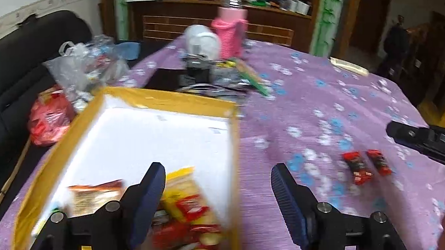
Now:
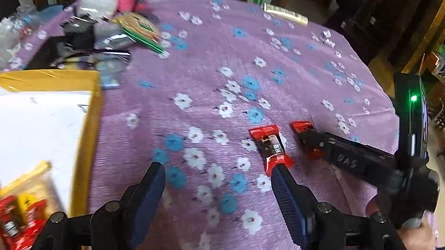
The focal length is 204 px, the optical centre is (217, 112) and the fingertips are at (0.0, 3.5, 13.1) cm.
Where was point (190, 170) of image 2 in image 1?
[311, 177]
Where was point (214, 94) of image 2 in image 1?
[317, 128]
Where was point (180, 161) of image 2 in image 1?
[305, 170]
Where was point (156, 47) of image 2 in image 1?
[263, 91]
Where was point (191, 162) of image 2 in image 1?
[311, 172]
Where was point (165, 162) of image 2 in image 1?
[296, 170]
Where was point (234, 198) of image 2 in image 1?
[338, 199]
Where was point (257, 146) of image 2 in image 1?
[348, 165]
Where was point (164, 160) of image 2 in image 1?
[296, 169]
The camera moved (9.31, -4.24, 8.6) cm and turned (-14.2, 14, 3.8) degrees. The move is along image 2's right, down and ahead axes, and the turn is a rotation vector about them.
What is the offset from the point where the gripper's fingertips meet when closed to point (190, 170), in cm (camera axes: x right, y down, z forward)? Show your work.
Same point in image 1: (311, 177)
Lens distortion: too large to triangulate
Depth by eye ≈ 19.7 cm
Right of the camera ≈ -2.7 cm
Down from the camera ≈ 5.8 cm
Offset = (right, down, depth) - fingertips = (-2.7, 5.8, 19.7) - (0.0, 3.5, 13.1) = (-2.7, 2.3, 6.6) cm
Between the fingers? no
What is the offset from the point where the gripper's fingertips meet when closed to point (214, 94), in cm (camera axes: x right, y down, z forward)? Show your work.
Same point in image 1: (317, 128)
Lens distortion: too large to triangulate
Depth by eye ≈ 27.4 cm
Right of the camera = (x - centre x) * depth / focal length = (214 - 217) * 27.4 / 204 = -0.4 cm
Down from the camera = (y - centre y) * depth / focal length = (94 - 112) * 27.4 / 204 = -2.4 cm
Offset = (right, down, depth) - fingertips = (-0.4, -2.4, 27.4) - (0.0, 3.5, 13.1) = (-0.4, -5.9, 14.3) cm
Between the fingers? no
